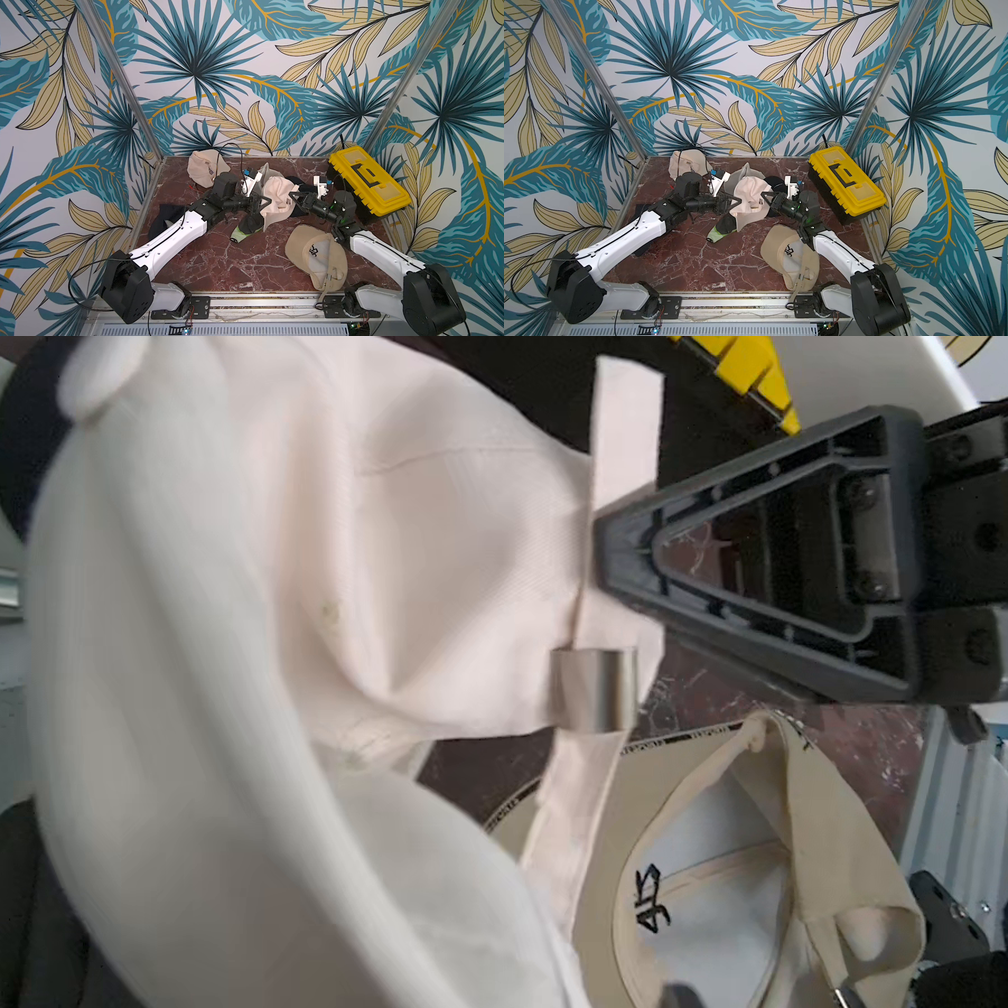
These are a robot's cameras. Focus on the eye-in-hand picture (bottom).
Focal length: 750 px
Hey, how wide's the buckle located at (598, 704)?
Options: 4.6 centimetres | 1.7 centimetres | 7.5 centimetres | 2.8 centimetres
1.7 centimetres
The buckle located at (598, 704) — depth?
Options: 25.8 centimetres | 15.3 centimetres | 9.0 centimetres
15.3 centimetres
